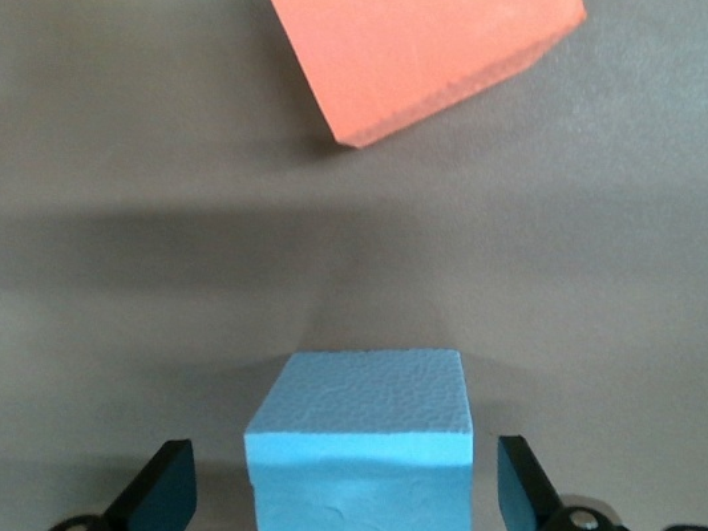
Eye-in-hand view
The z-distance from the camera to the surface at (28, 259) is 0.20 metres.
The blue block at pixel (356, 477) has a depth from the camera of 0.13 metres.
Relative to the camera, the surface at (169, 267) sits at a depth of 0.19 metres.
